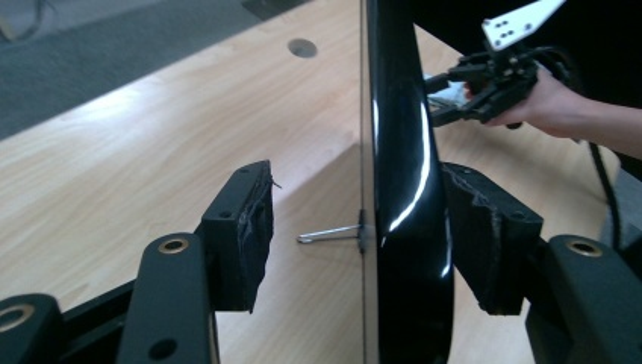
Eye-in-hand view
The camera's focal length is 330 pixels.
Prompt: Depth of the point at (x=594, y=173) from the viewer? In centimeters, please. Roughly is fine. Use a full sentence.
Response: The distance between the lens and the point at (x=594, y=173) is 52 cm.

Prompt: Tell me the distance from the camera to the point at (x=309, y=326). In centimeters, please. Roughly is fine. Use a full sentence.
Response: In camera coordinates, the point at (x=309, y=326) has a depth of 32 cm.

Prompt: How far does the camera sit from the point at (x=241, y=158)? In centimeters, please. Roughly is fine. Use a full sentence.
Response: From the lens, the point at (x=241, y=158) is about 40 cm away.

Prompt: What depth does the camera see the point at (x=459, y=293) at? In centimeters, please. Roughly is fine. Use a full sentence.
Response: The image puts the point at (x=459, y=293) at a depth of 36 cm.

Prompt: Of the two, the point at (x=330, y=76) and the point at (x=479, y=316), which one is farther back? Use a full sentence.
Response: Of the two, the point at (x=330, y=76) and the point at (x=479, y=316), the farther is the point at (x=330, y=76).

